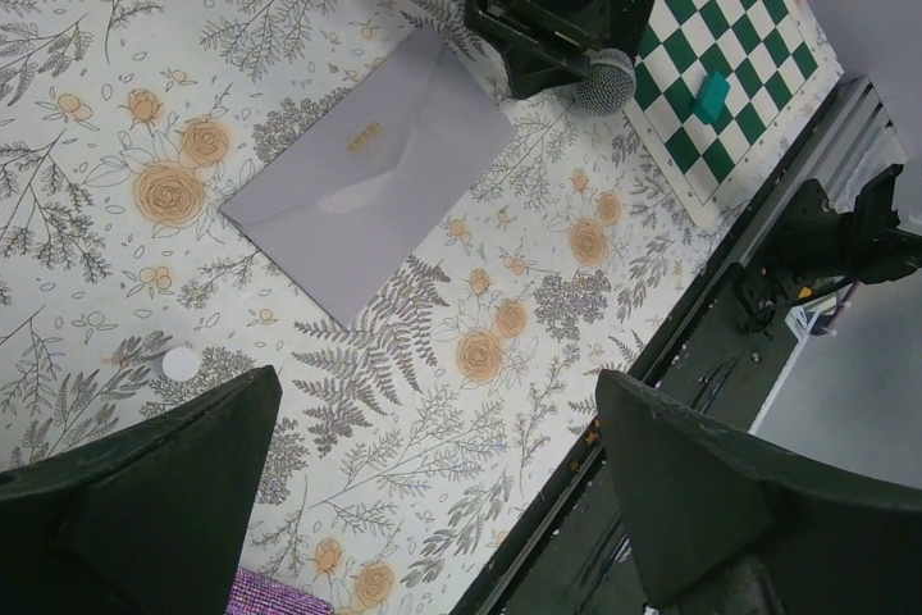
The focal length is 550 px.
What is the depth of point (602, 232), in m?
0.485
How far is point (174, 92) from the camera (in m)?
0.340
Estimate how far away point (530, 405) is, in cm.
43.5
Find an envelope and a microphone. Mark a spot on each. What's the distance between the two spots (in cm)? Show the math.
Envelope: pixel (345, 201), depth ≈ 38.1 cm
Microphone: pixel (606, 90), depth ≈ 45.0 cm
Offset across the image ≈ 22.8 cm
Depth offset = 45.0 - 38.1 = 6.9 cm
Total distance = √(offset across the image² + depth offset²) = √(22.8² + 6.9²) = 23.8 cm
